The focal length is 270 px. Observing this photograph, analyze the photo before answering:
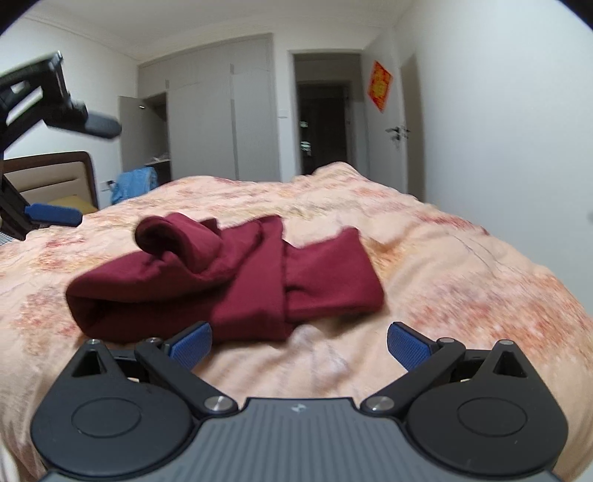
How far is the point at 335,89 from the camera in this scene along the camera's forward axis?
3.912 metres

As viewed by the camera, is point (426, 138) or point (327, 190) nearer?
point (327, 190)

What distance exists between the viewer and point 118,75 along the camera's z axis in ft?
7.170

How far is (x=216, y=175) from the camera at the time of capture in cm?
294.9

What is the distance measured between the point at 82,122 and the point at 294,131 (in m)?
3.000

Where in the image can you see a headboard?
[48,178]

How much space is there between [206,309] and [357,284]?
0.453 feet

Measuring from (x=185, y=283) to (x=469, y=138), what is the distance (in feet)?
6.850

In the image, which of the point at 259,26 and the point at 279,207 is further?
the point at 259,26

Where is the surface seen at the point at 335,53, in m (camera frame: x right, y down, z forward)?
(0.427, -2.364, 2.500)

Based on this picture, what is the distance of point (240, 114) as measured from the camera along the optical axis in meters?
2.731

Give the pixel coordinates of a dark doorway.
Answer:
[322, 122]

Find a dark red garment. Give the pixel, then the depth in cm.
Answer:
(230, 282), 25.7 cm

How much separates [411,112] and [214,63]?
2.303m

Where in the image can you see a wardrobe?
[219,115]

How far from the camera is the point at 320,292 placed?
25.4 centimetres

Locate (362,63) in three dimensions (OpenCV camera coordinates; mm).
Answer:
(722, -2173, 2451)

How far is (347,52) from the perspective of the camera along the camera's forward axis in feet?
8.119

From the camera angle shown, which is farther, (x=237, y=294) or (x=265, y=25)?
(x=265, y=25)

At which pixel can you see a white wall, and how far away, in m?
(500, 130), 1.193 m

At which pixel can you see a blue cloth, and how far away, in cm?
(135, 184), 248.0 cm

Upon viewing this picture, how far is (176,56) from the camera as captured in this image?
97.15 inches

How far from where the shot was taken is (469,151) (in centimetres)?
159.6
